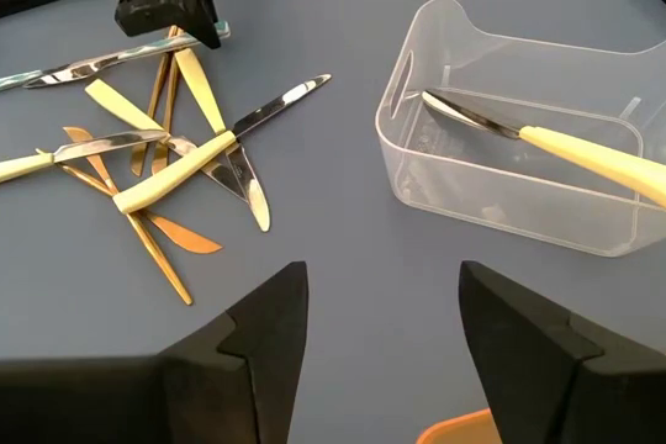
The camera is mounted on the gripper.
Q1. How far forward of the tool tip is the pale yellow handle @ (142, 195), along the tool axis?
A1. 20.8 cm

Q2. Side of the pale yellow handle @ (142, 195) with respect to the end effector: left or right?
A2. left

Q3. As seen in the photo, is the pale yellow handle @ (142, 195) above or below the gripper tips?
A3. above

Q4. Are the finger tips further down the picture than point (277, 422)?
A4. no

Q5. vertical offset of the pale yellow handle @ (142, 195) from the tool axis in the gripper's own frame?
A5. down 3.8 cm

